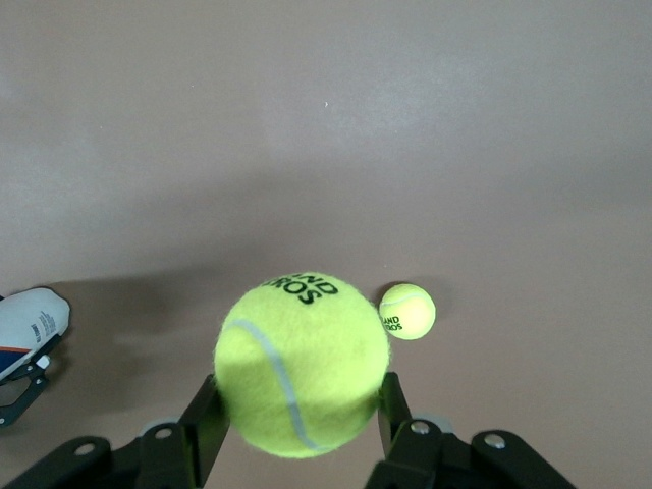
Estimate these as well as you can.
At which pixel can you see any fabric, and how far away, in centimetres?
I can't tell, because I don't see any fabric.

i need the depth for the yellow-green tennis ball seen at column 301, row 367
Reply in plain English.
It's 12.6 centimetres away.

What's the depth of the spot at column 137, row 105 in this frame? Reply in plain English.
I'd say 44.9 centimetres.

